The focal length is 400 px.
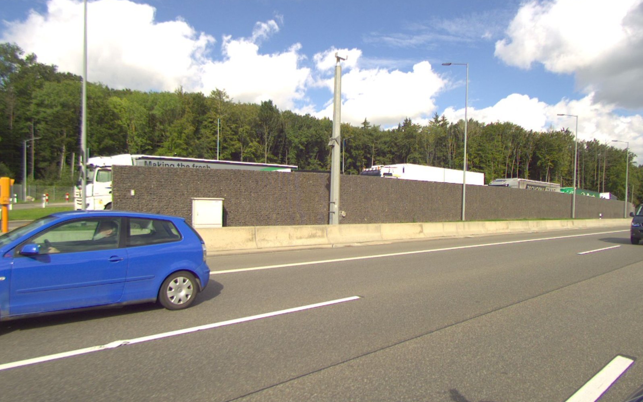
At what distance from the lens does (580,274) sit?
9606 mm

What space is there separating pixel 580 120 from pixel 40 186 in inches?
3330

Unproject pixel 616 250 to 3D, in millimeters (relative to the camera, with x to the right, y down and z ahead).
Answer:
(11474, 1838, 15838)

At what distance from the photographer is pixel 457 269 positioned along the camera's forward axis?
10.2m

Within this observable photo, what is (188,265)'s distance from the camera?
592 cm

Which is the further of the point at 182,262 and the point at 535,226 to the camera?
the point at 535,226

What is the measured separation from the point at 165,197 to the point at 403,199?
1522cm

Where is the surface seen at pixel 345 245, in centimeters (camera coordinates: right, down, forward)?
(98, 177, 1666)

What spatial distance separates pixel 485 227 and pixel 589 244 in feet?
24.9

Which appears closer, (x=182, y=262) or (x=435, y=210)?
(x=182, y=262)

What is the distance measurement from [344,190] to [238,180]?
6.49 metres

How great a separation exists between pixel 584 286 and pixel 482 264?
3.14 meters

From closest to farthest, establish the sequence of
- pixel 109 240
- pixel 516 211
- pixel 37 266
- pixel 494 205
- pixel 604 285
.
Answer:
pixel 37 266, pixel 109 240, pixel 604 285, pixel 494 205, pixel 516 211

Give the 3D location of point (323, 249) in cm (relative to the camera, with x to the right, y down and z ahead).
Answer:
(6, 173, 1468)

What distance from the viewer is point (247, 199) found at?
1911 centimetres

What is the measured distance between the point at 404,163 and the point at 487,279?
24224 millimetres

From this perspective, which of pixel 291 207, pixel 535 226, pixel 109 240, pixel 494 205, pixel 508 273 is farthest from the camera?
pixel 494 205

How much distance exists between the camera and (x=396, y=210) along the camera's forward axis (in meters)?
25.9

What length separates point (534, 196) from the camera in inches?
1598

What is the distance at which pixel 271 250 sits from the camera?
13.8m

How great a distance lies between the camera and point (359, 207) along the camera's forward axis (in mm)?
23631

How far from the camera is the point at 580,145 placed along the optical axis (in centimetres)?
4840

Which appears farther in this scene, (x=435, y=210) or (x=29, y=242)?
(x=435, y=210)
